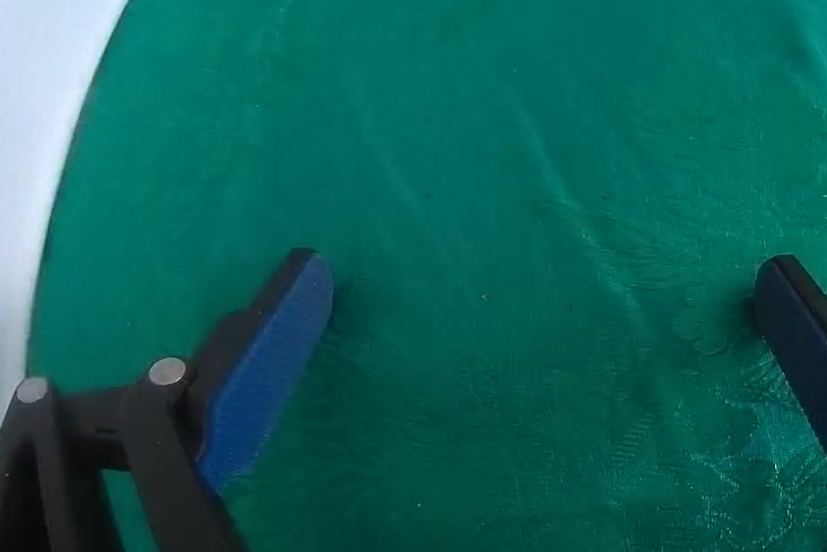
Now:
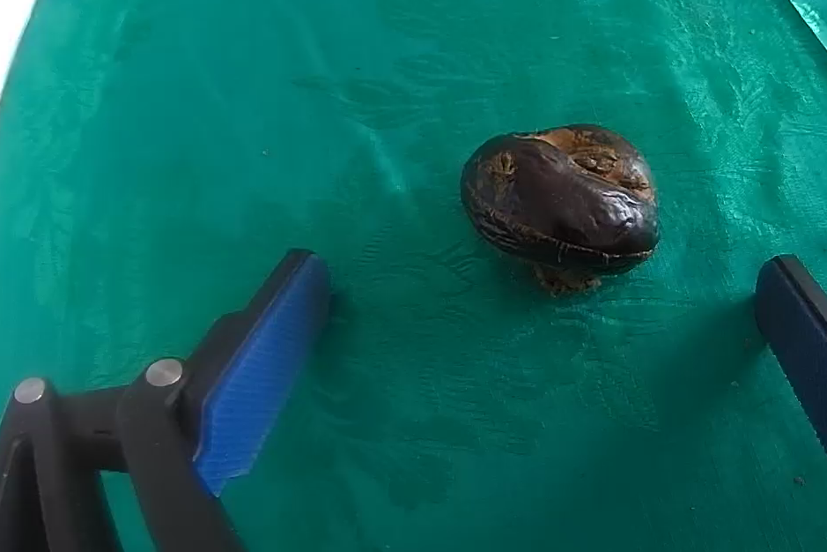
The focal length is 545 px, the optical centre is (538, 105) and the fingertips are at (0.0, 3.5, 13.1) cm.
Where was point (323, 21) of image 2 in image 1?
[553, 117]
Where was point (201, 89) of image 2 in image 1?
[385, 180]
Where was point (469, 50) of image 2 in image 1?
[738, 197]
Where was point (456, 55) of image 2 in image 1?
[722, 201]
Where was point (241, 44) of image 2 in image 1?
[441, 125]
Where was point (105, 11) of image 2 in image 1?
[233, 20]
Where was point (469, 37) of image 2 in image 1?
[737, 179]
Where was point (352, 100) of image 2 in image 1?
[601, 243]
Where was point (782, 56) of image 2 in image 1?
out of view
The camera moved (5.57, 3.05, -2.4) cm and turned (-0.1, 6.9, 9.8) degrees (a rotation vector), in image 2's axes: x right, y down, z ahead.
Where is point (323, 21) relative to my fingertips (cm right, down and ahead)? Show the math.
Match in image 1: (553, 117)
Lens distortion: too large to triangulate
Depth ≈ 16.2 cm
Right of the camera ≈ -6.8 cm
Down from the camera ≈ -2.7 cm
From the fingertips = (right, down, depth) - fingertips = (-6.8, -2.7, 16.2) - (0.0, 3.5, 13.1) = (-6.8, -6.2, 3.1) cm
If I closed now, would that point be between the fingertips? no
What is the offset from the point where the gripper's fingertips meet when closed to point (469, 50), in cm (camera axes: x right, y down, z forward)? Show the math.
Match in image 1: (738, 197)
Lens distortion: small
Corrected for the turn = (738, 197) rotated by (0.1, -6.9, -9.8) degrees = (679, 164)
Shift in x = 679 - 469 = 210 px
Pixels from centre = 679 - 538 = 141 px
Depth = (focal length × move right - pixels from centre × move ahead) / shift = (545 × 5.57 - 141 × (-2.4)) / 210 = (3035.65 - (-338.4)) / 210 = 3374.05 / 210 = 16.1 cm
Right of the camera = (x - centre x) × depth / focal length = (469 - 538) × 16.1 / 545 = -2.0 cm
Down from the camera = (y - centre y) × depth / focal length = (50 - 105) × 16.1 / 545 = -1.6 cm
From the fingertips = (right, down, depth) - fingertips = (-2.0, -1.6, 16.1) - (0.0, 3.5, 13.1) = (-2.0, -5.1, 3.0) cm
If I closed now, would that point be between the fingertips? no
